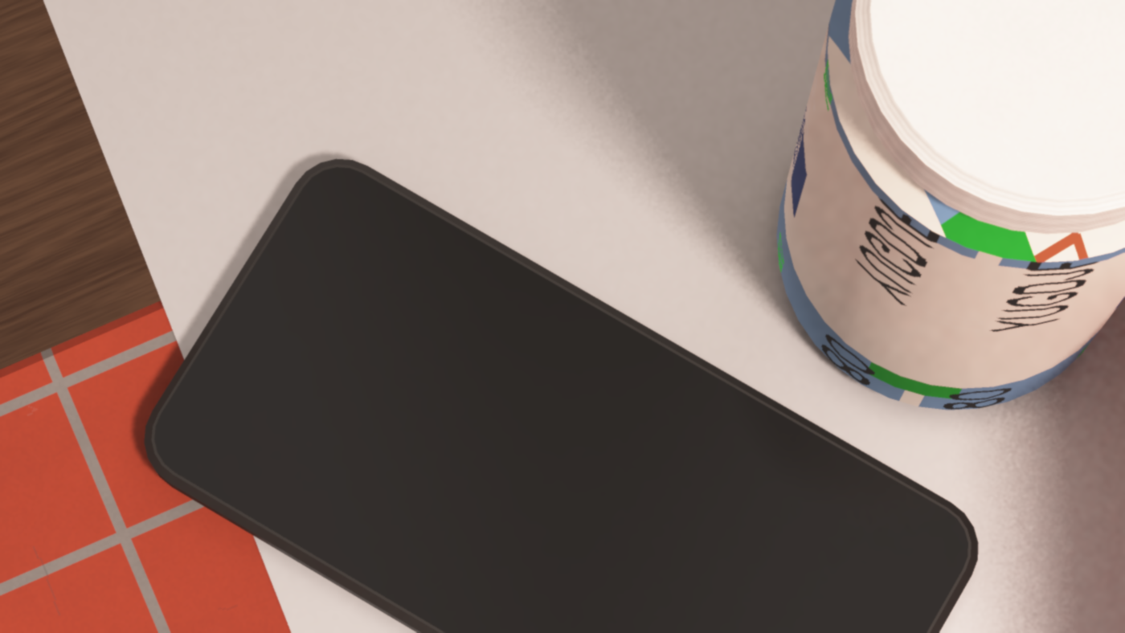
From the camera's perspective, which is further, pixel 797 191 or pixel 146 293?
pixel 146 293

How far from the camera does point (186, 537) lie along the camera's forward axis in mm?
600

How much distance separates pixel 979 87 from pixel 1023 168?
13 millimetres

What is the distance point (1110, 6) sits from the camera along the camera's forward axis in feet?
1.556

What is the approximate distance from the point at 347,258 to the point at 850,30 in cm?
14.7

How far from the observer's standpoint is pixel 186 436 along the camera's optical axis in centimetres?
59.5

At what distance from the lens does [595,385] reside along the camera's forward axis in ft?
1.959

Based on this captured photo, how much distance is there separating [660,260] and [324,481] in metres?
0.075

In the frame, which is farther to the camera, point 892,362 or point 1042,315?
point 892,362

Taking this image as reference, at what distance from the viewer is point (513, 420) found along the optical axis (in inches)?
23.45

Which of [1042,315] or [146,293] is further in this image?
[146,293]

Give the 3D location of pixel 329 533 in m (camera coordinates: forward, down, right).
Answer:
(0.591, 0.039, -0.041)

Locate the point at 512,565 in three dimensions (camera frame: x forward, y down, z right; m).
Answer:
(0.590, 0.044, -0.009)

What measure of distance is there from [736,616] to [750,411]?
0.037 metres

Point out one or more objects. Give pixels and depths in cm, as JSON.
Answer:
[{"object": "phone", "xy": [524, 447], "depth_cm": 59.5}]

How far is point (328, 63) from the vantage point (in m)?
0.619

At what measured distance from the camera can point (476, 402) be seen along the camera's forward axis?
0.596m

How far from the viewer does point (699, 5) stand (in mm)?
621
